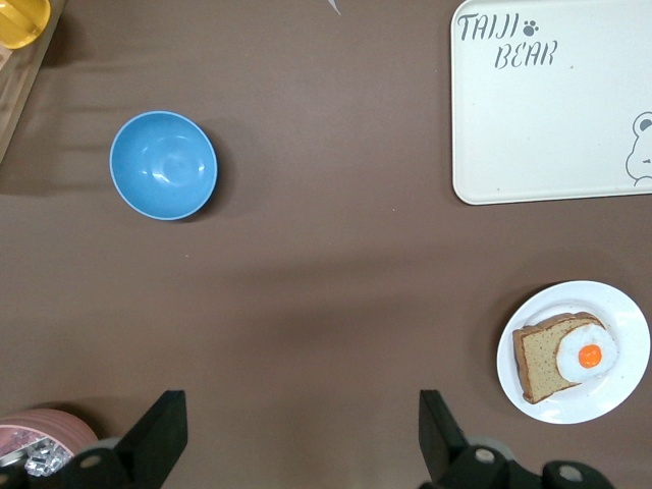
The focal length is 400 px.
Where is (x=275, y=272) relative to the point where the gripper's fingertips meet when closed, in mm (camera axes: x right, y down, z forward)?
(-67, -29, 402)

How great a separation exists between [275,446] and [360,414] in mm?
143

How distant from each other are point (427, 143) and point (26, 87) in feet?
1.760

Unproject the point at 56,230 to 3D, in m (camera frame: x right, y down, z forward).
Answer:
(-0.387, -0.026, 0.556)

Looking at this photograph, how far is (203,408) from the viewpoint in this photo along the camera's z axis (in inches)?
23.73

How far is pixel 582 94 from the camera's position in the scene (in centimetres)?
52.3

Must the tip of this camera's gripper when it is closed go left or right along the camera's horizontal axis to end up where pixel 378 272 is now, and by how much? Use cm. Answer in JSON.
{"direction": "right", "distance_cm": 8.1}

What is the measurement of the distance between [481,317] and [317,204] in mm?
292

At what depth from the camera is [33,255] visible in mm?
562

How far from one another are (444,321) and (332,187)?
255mm

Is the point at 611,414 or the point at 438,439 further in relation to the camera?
the point at 611,414

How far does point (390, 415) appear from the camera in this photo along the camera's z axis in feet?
1.986

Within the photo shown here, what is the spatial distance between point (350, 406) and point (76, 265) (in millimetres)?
454

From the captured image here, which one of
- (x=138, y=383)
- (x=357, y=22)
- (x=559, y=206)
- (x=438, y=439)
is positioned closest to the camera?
(x=438, y=439)

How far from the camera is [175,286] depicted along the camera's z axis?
22.43 inches

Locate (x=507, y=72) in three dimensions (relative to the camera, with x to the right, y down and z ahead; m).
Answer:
(0.237, -0.234, 0.519)

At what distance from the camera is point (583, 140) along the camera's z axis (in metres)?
0.534

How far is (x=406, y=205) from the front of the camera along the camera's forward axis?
1.808 feet

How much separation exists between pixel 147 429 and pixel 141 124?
0.463 m

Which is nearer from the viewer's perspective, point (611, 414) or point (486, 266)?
point (486, 266)

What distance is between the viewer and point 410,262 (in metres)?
0.565

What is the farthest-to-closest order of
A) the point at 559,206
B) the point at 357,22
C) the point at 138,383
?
the point at 138,383, the point at 559,206, the point at 357,22

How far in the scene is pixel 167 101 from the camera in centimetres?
52.6

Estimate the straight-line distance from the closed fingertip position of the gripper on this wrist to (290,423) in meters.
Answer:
0.491

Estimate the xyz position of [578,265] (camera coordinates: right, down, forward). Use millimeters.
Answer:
(360, 24, 567)

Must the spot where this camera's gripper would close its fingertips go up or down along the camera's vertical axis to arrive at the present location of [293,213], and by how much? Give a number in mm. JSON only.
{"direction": "up", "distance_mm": 112}

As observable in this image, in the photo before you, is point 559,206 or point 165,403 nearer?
point 165,403
